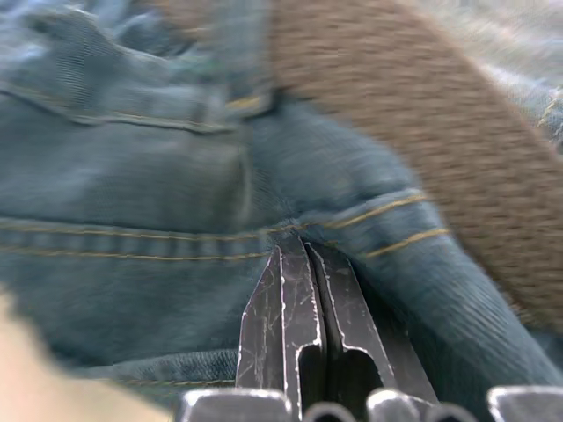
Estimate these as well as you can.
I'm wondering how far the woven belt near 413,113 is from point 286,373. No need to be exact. My estimate is 0.07 m.
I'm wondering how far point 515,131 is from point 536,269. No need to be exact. My estimate is 0.04 m.
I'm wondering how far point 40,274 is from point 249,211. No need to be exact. My estimate is 0.07 m.
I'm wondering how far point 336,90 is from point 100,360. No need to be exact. My estimate is 0.10 m.
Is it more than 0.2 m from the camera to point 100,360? No.
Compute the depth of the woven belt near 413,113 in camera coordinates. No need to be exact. 0.09 m, roughly.
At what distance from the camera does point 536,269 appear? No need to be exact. About 0.09 m.
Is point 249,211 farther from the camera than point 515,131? Yes.
